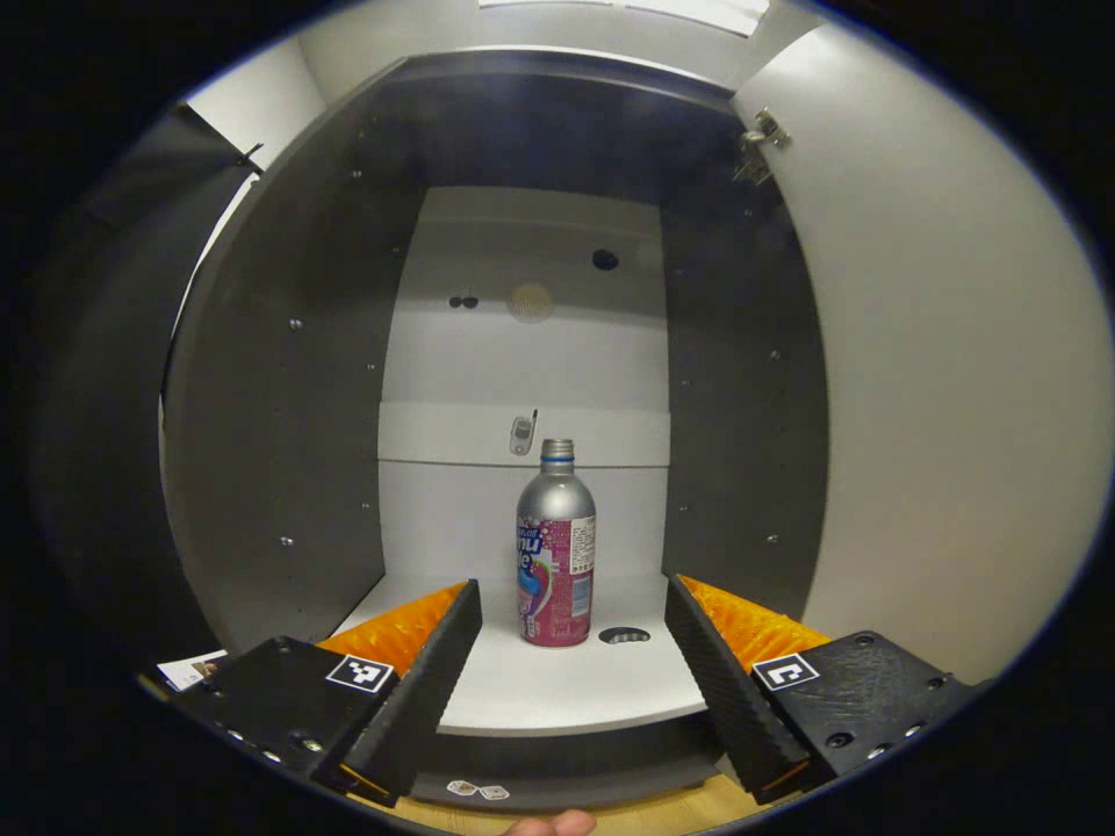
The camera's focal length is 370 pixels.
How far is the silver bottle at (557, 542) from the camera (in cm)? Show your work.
True size ≈ 5.9 cm
Edge pixels: (517, 542), (595, 542)
Size in the image = 595 - 517 = 78 px
Depth = focal length × true size / size in the image = 370 × 5.9 / 78 = 28.0 cm
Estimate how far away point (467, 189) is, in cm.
42.8
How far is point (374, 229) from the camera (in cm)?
28.9
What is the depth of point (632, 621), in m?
0.30
